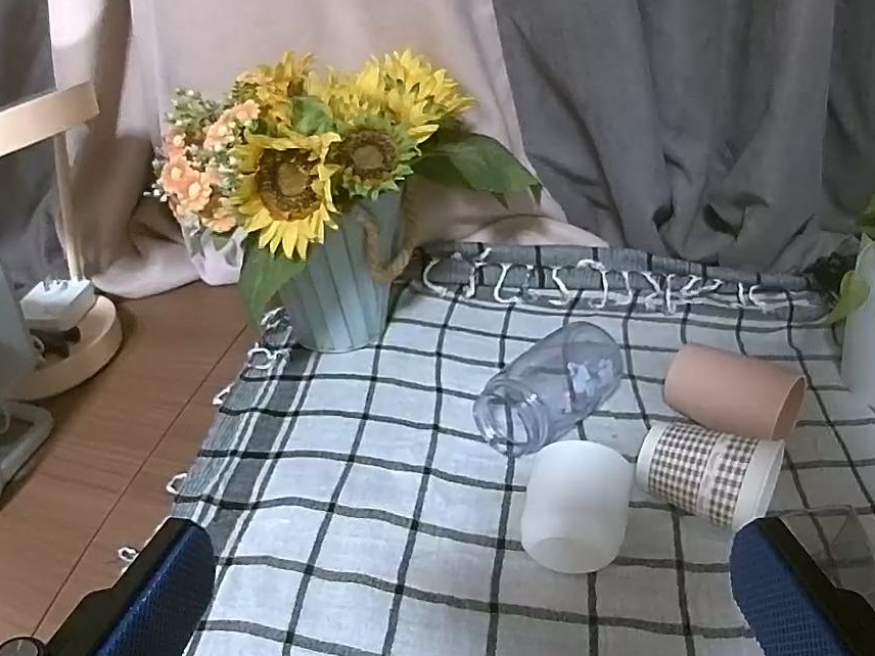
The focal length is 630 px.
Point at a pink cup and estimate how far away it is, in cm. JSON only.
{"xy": [733, 389], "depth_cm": 45.1}
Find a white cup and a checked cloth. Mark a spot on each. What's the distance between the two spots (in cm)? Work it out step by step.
White cup: pixel (574, 507), depth ≈ 35.6 cm
Checked cloth: pixel (440, 653), depth ≈ 32.8 cm
Difference across the image ≈ 11.3 cm
Depth difference = 35.6 − 32.8 = 2.8 cm
Straight-line distance = √(difference across the image² + depth difference²) = √(11.3² + 2.8²) = 11.6 cm
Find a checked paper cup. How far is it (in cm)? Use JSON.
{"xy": [707, 471], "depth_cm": 38.3}
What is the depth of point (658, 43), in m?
0.52
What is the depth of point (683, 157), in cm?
59.1
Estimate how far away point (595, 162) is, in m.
0.65
